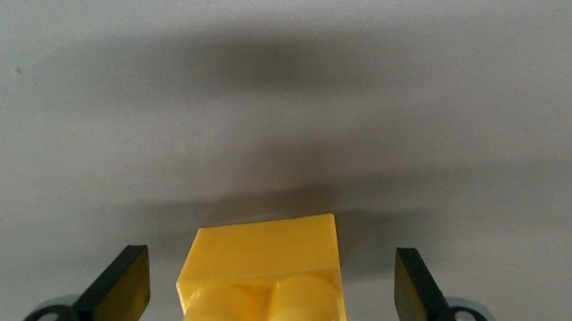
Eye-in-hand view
Report the depth value at the yellow block @ (264,287). Measure in inches. No need to be exact. Digits only. 6
